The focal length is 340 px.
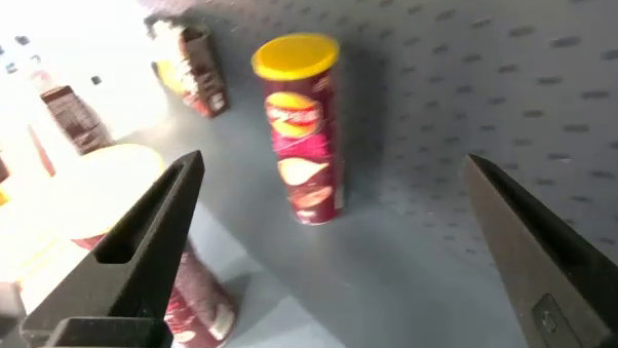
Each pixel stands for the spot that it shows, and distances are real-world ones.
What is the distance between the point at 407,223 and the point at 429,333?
0.377ft

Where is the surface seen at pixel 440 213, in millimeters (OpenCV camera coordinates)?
(132, 39, 333)

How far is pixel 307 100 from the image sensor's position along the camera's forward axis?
0.909ft

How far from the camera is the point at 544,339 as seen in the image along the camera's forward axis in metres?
0.077

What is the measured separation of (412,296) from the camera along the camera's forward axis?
0.351 m

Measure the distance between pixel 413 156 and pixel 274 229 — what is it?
0.200 metres

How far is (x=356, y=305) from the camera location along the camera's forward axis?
350 millimetres

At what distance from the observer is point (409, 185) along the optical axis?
345 mm

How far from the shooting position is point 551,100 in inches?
8.07

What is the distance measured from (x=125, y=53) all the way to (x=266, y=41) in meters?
0.587

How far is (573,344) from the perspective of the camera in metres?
0.068

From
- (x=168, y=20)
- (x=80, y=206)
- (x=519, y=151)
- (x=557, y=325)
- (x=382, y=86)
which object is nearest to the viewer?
(x=557, y=325)

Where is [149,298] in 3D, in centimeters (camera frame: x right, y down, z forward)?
(-3.8, 3.0, 8.0)

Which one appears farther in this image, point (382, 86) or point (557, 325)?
point (382, 86)

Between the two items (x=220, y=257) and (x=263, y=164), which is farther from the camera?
(x=263, y=164)

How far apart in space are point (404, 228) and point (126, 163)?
0.967ft

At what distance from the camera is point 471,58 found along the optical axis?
22.8cm

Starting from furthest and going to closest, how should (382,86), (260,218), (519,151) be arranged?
(260,218), (382,86), (519,151)

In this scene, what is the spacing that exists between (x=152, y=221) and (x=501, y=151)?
24.5cm

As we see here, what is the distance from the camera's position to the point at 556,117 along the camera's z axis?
0.682 ft

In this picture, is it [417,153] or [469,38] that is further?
[417,153]

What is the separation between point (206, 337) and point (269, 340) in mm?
70

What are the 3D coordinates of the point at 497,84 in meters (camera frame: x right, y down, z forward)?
(0.128, -0.060, 0.225)
